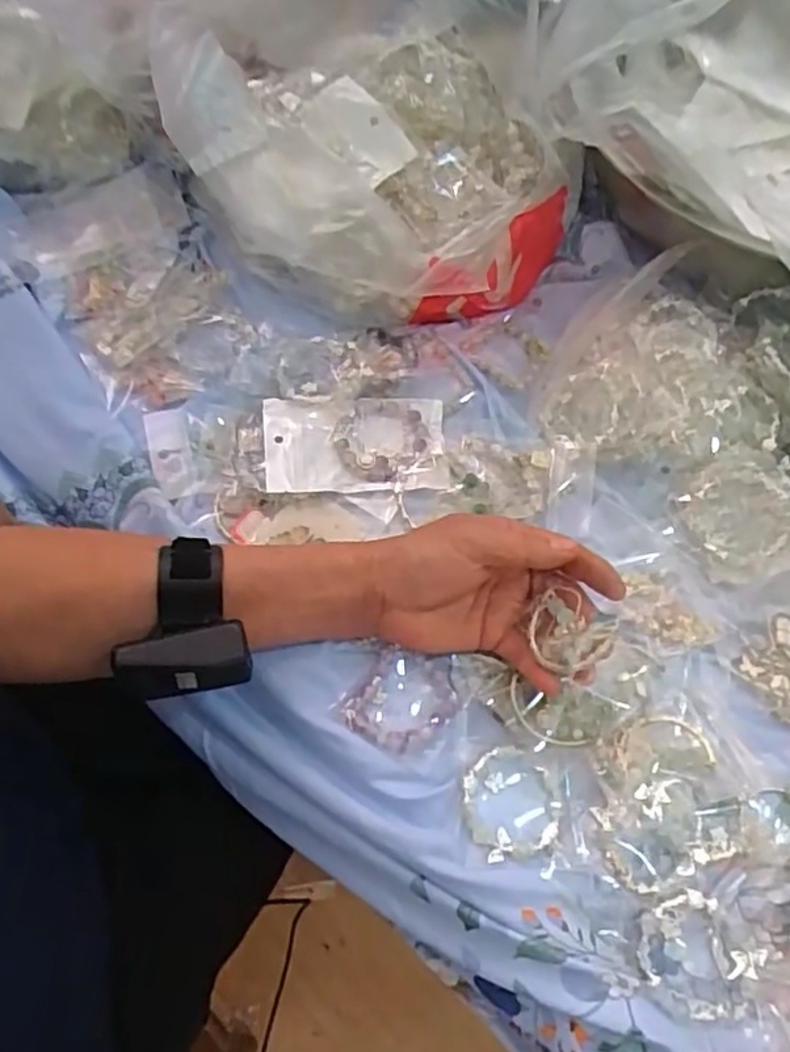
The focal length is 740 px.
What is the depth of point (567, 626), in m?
0.404
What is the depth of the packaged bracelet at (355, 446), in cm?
50.5
